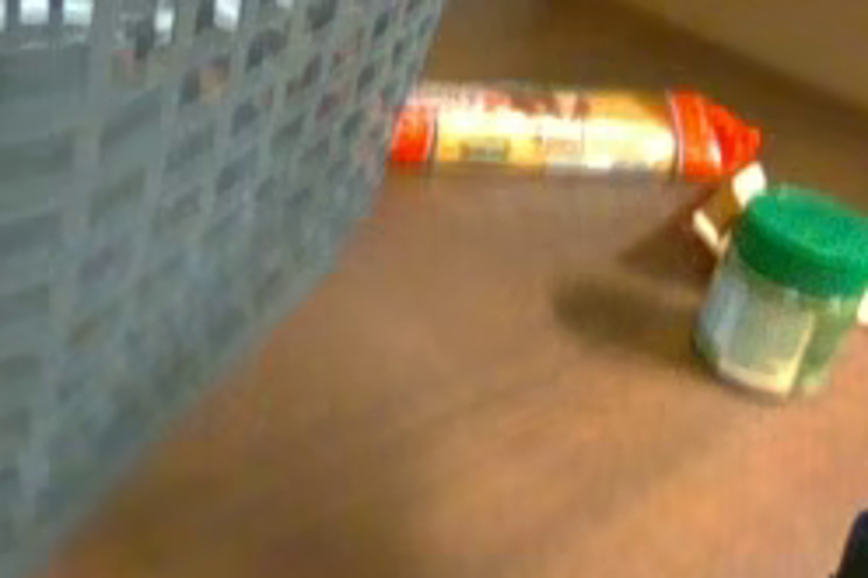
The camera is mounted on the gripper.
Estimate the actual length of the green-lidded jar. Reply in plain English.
The longest side of the green-lidded jar is approximately 9.8 centimetres.
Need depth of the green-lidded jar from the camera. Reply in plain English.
Along the camera's viewing axis, the green-lidded jar is 52.7 centimetres out.
